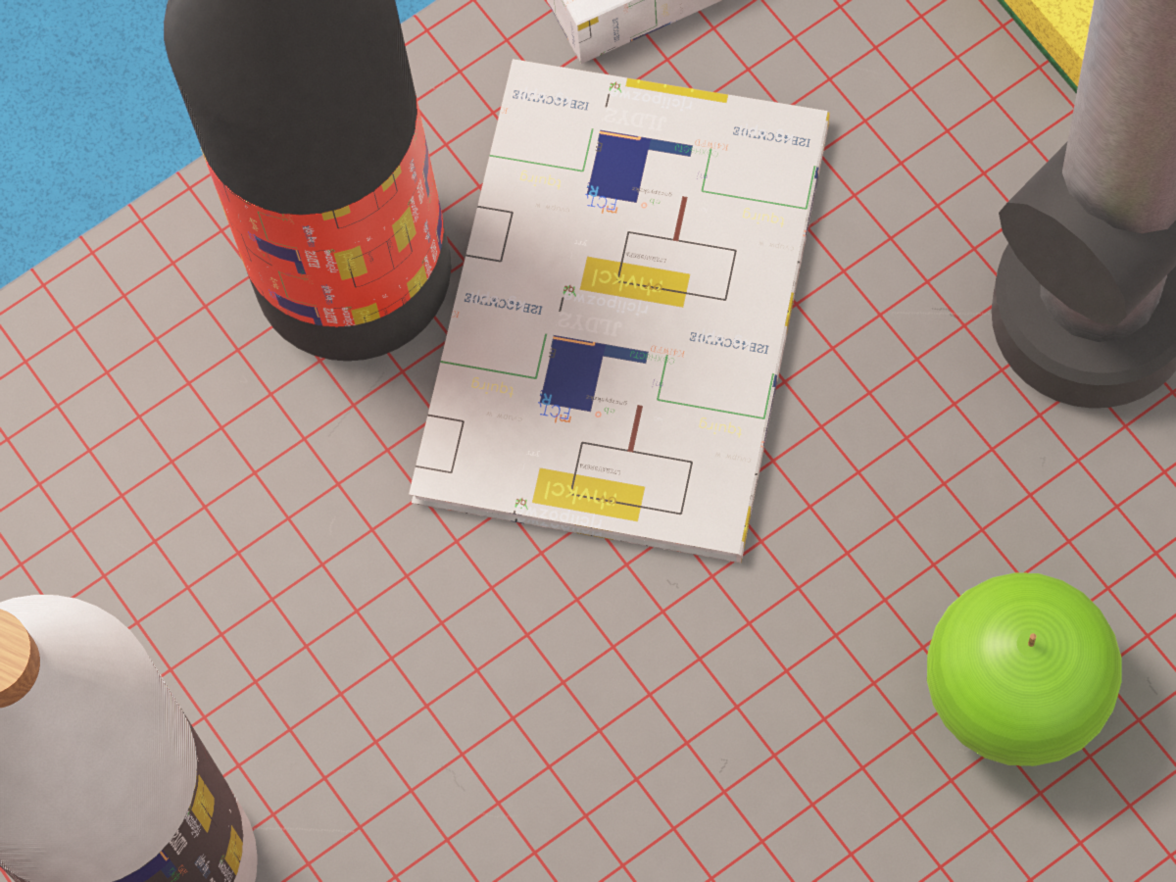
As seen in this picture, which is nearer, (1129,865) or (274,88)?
(274,88)

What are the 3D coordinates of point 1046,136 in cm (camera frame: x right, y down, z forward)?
(20.3, -13.5, 142.6)

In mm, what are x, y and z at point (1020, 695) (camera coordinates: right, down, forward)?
(171, 100, 1268)

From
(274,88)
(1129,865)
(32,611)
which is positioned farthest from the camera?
(1129,865)

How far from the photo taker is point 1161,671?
4.393 ft

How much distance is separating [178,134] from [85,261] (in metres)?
0.753

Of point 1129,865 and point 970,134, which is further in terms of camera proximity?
point 970,134

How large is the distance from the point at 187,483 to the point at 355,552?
3.16 inches

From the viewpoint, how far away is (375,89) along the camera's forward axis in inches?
47.18

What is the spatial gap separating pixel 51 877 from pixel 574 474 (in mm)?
319

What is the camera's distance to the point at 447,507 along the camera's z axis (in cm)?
137.8

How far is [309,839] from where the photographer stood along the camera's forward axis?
133.1cm

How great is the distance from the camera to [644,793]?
1.331m

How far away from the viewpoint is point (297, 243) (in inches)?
50.65

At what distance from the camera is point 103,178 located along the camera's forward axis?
215.9cm

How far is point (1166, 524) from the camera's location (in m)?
1.361

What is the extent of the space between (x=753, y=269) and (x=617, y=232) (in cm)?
6.2

